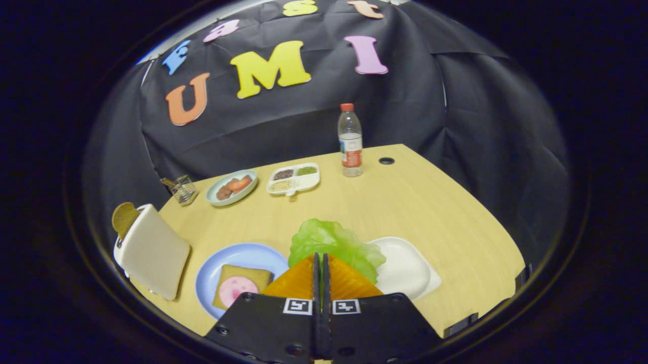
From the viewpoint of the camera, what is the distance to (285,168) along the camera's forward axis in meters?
0.56

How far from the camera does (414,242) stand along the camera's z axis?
0.799ft

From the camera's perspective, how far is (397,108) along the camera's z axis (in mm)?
684

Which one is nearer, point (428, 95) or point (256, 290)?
point (256, 290)

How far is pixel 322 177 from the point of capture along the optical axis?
512 millimetres

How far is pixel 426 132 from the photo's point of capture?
0.73 meters

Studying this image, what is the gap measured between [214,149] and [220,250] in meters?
0.67

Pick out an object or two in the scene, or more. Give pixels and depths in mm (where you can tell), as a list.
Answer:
- small wire holder (182,189)
- white tray (405,265): 203 mm
- leafy greens (331,242)
- white toaster (152,250)
- blue plate (238,255): 247 mm
- pale green plate (232,187): 491 mm

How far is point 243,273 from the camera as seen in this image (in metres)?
0.20

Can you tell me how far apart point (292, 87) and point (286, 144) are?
0.32 metres

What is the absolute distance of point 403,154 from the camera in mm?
579

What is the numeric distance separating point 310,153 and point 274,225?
1.706 ft

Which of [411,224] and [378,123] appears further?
[378,123]

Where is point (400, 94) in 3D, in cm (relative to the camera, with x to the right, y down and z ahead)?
(36.1, -52.6, 63.5)

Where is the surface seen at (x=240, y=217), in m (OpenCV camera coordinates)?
(-0.239, 0.098, 0.386)

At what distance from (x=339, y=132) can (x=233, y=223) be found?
400 millimetres

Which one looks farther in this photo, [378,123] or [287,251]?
[378,123]

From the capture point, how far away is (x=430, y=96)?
0.61 metres
